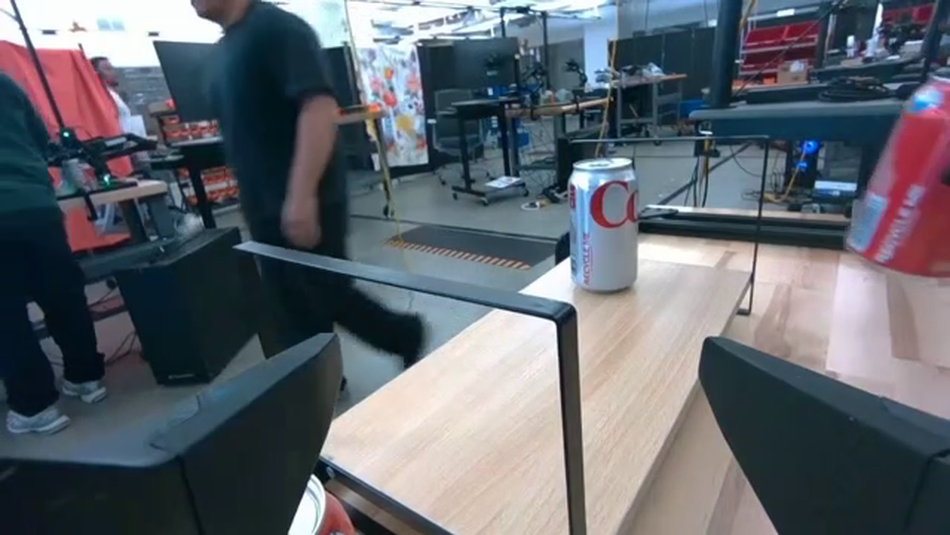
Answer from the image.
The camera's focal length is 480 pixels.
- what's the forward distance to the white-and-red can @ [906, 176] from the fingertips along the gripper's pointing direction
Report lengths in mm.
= 198
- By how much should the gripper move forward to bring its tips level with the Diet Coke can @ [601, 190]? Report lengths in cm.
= 34.1
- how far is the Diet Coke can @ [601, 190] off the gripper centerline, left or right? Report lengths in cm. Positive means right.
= +10.0
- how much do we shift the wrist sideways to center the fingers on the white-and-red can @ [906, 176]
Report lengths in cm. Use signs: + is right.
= +25.1
